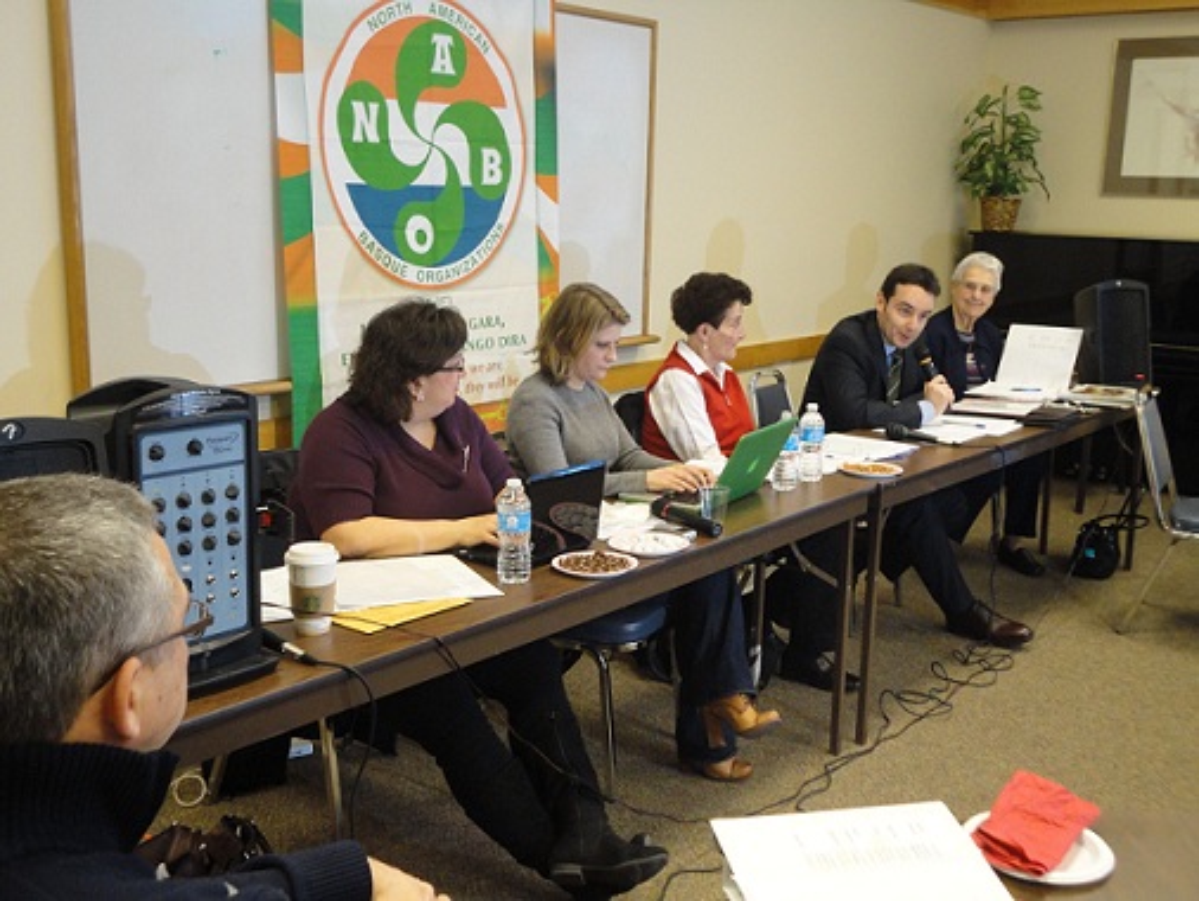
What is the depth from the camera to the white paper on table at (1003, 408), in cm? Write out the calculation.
Edge pixels: (953, 405), (1034, 410)
Physical span across the line of sight ≈ 27.6 cm
Span in the image = √((1034 − 953)² + (410 − 405)²) = 81 px
Focal length ≈ 1230 px
Depth = focal length × physical span ÷ span in the image = 1230 × 27.6 ÷ 81 = 419.1 cm
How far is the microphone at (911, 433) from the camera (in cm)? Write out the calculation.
Edge pixels: (885, 433), (936, 437)
Physical span across the line of sight ≈ 15.5 cm
Span in the image = √((936 − 885)² + (437 − 433)²) = 51 px
Depth = focal length × physical span ÷ span in the image = 1230 × 15.5 ÷ 51 = 373.8 cm
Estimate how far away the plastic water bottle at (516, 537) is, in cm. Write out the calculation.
Edge pixels: (514, 477), (513, 584)
Physical span across the line of sight ≈ 19.4 cm
Span in the image = √((514 − 513)² + (584 − 477)²) = 107 px
Depth = focal length × physical span ÷ span in the image = 1230 × 19.4 ÷ 107 = 223.0 cm
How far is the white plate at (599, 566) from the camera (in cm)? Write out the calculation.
Edge pixels: (550, 564), (638, 564)
Physical span across the line of sight ≈ 16.8 cm
Span in the image = 638 − 550 = 88 px
Depth = focal length × physical span ÷ span in the image = 1230 × 16.8 ÷ 88 = 234.8 cm
